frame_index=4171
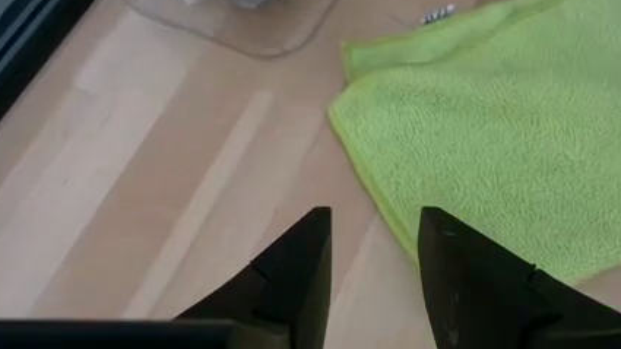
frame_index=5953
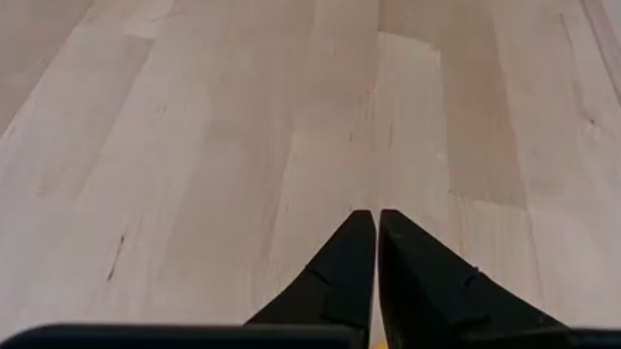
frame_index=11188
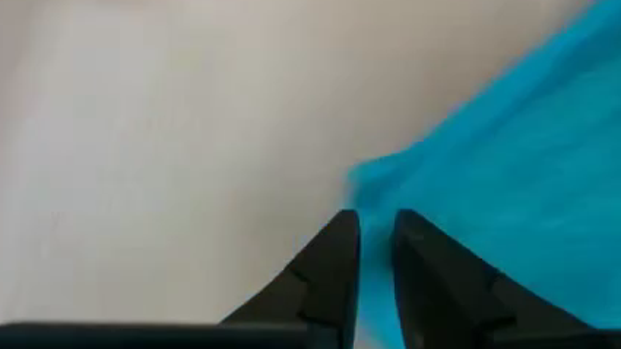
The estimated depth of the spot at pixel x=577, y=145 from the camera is 14 cm.
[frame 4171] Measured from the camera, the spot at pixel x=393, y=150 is 25 cm away.
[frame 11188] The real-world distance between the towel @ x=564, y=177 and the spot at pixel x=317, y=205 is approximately 8 cm.
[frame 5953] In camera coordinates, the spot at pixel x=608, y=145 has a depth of 31 cm.
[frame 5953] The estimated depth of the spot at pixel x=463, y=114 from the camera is 31 cm.
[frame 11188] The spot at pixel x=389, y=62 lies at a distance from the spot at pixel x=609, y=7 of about 8 cm.
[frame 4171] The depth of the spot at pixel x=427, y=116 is 25 cm.
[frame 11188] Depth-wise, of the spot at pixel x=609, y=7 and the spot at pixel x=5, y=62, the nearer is the spot at pixel x=5, y=62.
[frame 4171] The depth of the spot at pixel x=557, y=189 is 22 cm.
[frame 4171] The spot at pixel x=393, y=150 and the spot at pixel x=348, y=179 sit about 3 cm from each other.
